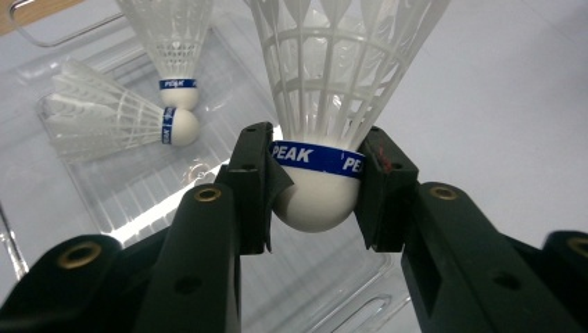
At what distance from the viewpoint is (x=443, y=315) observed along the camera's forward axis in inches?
2.37

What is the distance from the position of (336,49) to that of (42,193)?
0.743ft

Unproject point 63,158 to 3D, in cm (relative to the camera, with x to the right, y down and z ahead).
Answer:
(-13.7, -0.4, 17.7)

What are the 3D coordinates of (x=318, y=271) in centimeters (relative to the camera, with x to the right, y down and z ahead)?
(1.6, 6.8, 19.4)

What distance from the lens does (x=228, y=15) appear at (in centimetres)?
26.4

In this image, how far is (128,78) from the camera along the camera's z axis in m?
0.239

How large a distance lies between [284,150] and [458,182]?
17.7 centimetres

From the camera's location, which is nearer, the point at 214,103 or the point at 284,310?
the point at 284,310

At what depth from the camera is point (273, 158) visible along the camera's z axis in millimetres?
95

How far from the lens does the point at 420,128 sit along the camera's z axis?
233 millimetres

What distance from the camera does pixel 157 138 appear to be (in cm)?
20.0

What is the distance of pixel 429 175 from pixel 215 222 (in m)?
0.193

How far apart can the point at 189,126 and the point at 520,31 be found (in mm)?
300

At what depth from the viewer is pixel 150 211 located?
0.666 ft

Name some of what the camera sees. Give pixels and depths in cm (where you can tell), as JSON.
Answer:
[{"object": "white shuttlecock", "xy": [333, 104], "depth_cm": 8.8}, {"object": "clear plastic tray", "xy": [140, 201]}]

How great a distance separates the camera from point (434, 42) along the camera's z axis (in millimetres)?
262

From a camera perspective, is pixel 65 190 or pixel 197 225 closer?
pixel 197 225
